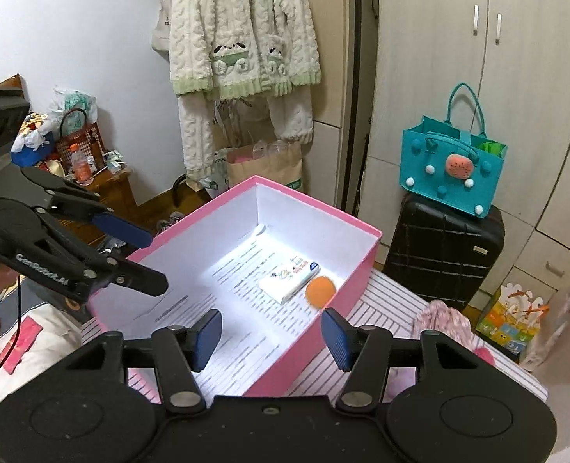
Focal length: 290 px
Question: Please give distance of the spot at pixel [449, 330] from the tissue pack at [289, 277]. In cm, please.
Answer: Around 21.0 centimeters.

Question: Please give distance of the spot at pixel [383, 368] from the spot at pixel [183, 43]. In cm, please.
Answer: Around 89.8 centimeters.

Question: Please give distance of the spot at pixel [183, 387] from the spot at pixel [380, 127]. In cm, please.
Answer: Around 101.9 centimeters.

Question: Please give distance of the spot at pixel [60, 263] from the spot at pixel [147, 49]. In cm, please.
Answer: Around 140.6 centimeters.

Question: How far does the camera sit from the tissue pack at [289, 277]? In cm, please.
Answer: It's 37.7 centimeters away.

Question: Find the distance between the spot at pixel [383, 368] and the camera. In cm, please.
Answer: 7.2 centimeters.

